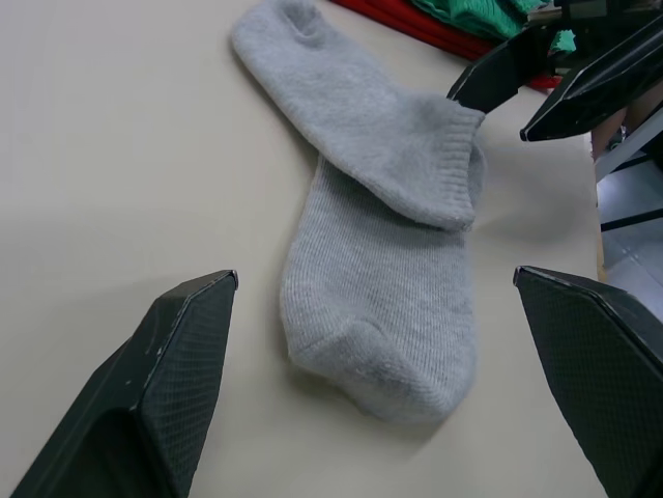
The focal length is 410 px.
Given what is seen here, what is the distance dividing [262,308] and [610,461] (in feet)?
0.30

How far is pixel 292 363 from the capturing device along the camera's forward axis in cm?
12.0

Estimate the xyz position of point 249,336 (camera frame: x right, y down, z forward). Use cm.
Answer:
(-2.3, 2.6, 11.9)

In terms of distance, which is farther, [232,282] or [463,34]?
[463,34]

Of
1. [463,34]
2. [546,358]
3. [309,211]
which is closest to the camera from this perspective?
[546,358]

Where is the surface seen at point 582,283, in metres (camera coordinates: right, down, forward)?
(0.049, 0.007, 0.078)

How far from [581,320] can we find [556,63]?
8.19 inches

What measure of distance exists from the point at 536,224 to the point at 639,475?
7.15 inches

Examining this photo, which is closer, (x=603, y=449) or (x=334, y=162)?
(x=603, y=449)

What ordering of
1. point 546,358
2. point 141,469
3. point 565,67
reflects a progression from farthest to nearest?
point 565,67, point 546,358, point 141,469

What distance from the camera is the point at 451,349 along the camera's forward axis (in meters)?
0.14

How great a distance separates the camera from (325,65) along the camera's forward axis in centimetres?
21.8

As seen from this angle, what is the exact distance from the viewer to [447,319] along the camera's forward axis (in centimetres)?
14.5

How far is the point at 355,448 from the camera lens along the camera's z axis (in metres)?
0.12

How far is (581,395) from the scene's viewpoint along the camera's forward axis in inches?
2.93

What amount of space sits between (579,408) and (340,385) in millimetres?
62

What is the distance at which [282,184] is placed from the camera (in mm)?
164

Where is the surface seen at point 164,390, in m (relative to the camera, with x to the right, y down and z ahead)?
(-0.025, 0.021, 0.061)

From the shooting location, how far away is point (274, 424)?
0.11 meters

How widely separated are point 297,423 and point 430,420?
1.59 inches

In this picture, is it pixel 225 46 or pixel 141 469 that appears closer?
pixel 141 469

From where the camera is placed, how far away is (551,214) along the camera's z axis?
9.34 inches
